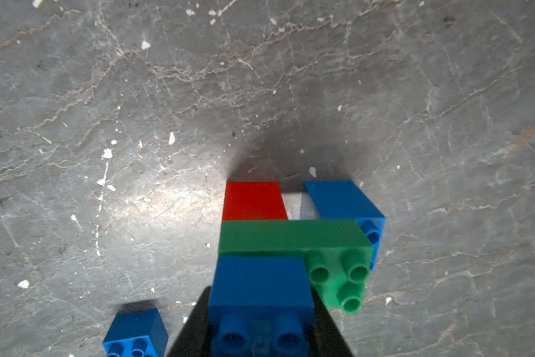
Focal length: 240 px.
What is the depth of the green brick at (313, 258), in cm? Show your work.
True size ≈ 6.0 cm
Endpoints: (219, 240), (369, 270)
Size in the image = √((369 - 219)² + (270 - 240)²) = 153 px
Distance from the camera = focal length × true size / size in the image = 240 × 6.0 / 153 = 9.4 cm
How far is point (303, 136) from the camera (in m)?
0.141
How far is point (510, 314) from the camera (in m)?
0.209
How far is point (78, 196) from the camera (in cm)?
14.4
